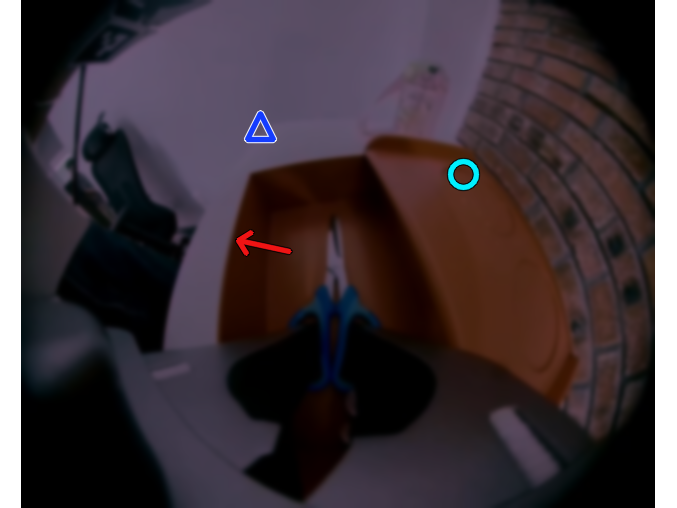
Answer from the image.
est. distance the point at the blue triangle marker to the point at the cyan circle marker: 59.9 cm
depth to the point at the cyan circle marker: 10.8 cm
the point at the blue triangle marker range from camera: 39.5 cm
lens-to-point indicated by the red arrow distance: 9.2 cm
